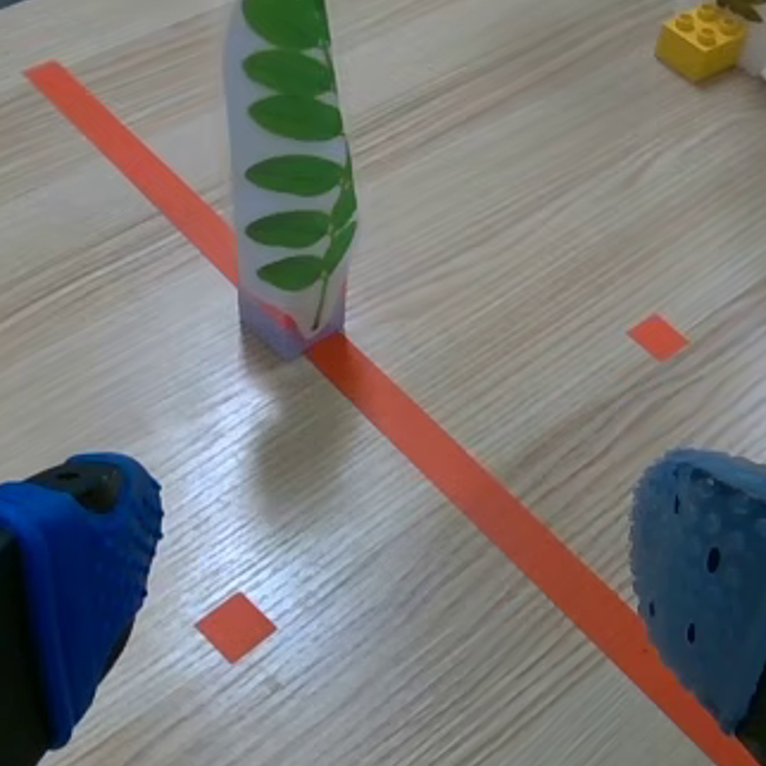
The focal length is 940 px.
> What width must the gripper clear to close on the yellow brick at x=702, y=39? Measure in cm. Number only.
4.5
